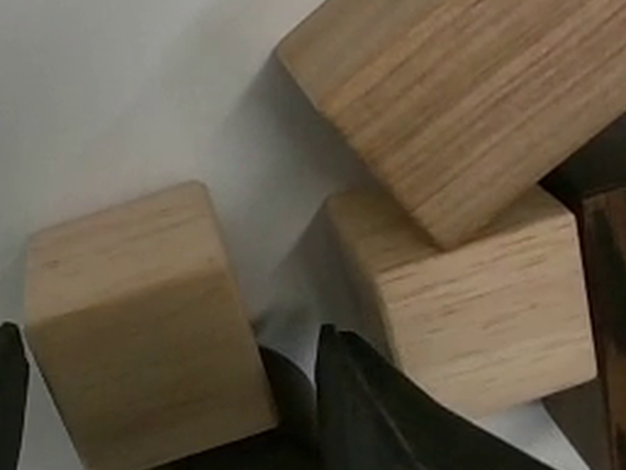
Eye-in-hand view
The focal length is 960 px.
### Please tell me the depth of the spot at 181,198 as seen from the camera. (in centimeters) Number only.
14.6

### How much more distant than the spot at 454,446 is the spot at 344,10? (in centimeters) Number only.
3.9

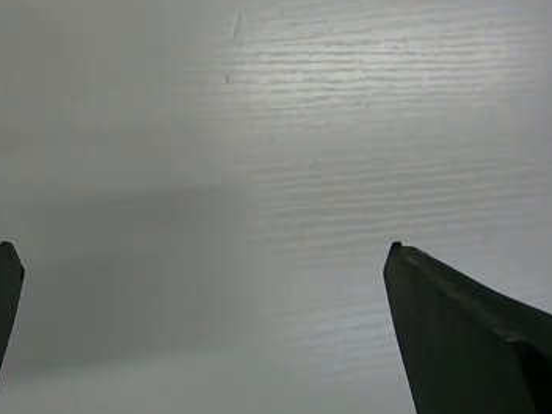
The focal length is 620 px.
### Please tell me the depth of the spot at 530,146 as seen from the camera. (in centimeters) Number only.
26.4

